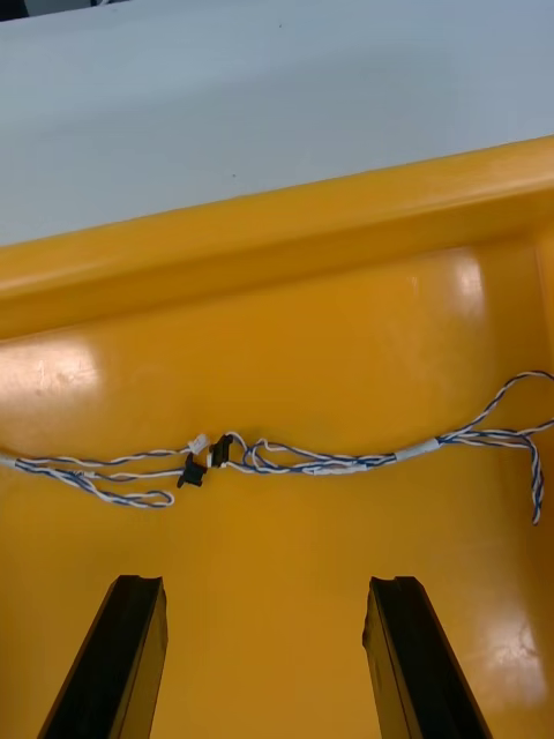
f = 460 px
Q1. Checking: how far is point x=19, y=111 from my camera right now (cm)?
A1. The camera is 19.5 cm from point x=19, y=111.

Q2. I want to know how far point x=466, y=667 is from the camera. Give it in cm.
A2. The camera is 21.1 cm from point x=466, y=667.

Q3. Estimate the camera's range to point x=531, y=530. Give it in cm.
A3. Roughly 20.7 cm.

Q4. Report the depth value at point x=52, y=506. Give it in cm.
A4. Looks like 20.3 cm.

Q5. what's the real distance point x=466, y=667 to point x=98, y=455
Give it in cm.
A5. Estimated: 19.7 cm.

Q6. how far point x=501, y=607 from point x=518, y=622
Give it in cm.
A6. approx 1.1 cm

